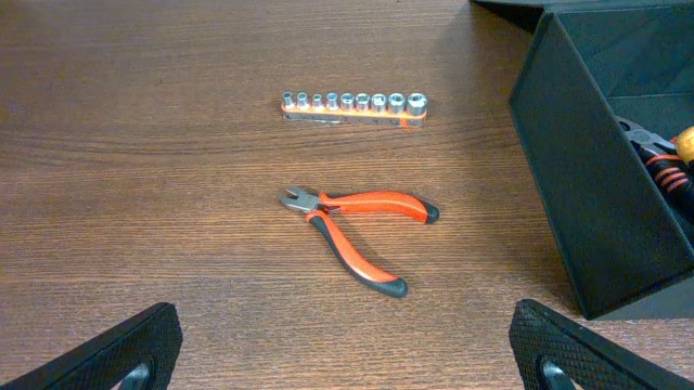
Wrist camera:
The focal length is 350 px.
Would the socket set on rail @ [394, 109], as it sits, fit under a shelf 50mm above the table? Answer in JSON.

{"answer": true}

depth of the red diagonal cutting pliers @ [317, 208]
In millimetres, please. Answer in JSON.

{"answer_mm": 246}

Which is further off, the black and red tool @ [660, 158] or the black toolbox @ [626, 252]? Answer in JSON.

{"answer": "black and red tool"}

